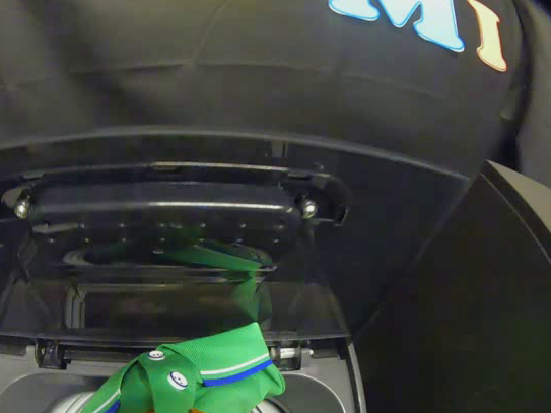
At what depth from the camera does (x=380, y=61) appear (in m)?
0.664

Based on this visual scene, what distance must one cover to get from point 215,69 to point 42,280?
0.528 m

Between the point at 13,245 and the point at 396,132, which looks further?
the point at 396,132

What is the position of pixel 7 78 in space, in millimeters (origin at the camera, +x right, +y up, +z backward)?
(-407, 286, -387)

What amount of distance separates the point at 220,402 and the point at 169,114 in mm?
567

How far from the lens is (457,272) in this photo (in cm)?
28.0

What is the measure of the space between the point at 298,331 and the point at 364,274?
9.0cm

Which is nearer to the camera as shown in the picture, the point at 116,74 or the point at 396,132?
the point at 116,74

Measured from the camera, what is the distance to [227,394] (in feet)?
0.467

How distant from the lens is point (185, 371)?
0.139 meters

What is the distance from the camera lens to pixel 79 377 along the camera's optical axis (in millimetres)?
224

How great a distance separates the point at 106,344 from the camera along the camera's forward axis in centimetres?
24.1

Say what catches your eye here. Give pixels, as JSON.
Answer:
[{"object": "tinted transparent hinged lid", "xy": [175, 243]}]

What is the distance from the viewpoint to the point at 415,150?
2.743 ft

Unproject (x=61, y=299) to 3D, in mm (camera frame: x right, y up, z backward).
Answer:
(-156, -75, -198)

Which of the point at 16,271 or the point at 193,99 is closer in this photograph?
the point at 16,271

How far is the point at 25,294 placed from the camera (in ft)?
0.609

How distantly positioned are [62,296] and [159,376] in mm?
125
